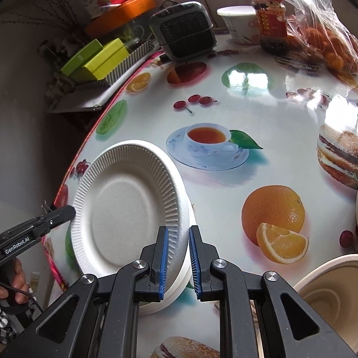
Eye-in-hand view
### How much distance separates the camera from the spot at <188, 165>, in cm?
20.0 cm

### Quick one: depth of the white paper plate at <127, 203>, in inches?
6.6 in

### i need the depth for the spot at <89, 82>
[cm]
45.5 cm

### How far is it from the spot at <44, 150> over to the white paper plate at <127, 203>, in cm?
103.3 cm

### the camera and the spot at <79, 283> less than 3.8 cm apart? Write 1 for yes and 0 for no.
0

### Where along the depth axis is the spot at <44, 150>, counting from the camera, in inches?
31.7 in

